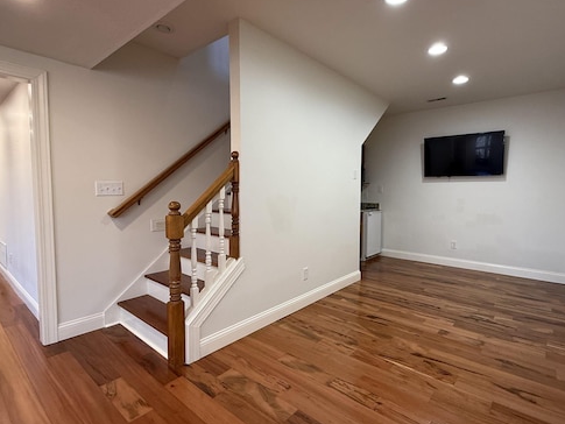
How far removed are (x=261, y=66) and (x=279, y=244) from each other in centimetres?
145

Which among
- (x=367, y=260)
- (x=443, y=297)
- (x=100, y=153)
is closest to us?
(x=100, y=153)

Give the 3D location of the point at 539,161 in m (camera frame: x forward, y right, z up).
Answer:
(3.42, 3.32, 0.65)

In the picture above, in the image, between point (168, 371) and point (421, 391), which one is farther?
point (168, 371)

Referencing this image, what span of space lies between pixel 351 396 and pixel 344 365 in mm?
289

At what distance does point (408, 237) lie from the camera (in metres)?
4.63

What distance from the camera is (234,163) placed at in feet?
7.18

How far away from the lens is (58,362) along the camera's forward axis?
2093 mm

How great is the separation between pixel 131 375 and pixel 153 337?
383 millimetres

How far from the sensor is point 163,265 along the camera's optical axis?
115 inches

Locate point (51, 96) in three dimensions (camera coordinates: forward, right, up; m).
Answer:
(2.27, -1.66, 0.85)

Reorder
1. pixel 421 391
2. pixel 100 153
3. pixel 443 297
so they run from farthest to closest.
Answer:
pixel 443 297 > pixel 100 153 > pixel 421 391

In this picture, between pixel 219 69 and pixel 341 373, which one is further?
pixel 219 69

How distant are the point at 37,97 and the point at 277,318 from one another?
2474 mm

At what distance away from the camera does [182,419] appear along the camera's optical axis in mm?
1536

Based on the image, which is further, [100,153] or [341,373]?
[100,153]

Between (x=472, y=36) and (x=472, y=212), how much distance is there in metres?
2.60

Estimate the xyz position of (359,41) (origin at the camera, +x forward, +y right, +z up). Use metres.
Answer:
(2.34, 0.66, 1.43)

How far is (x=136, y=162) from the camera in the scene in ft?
8.82

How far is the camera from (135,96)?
104 inches

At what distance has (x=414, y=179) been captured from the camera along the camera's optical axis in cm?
449

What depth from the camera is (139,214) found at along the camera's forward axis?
274cm

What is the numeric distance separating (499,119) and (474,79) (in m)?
1.05
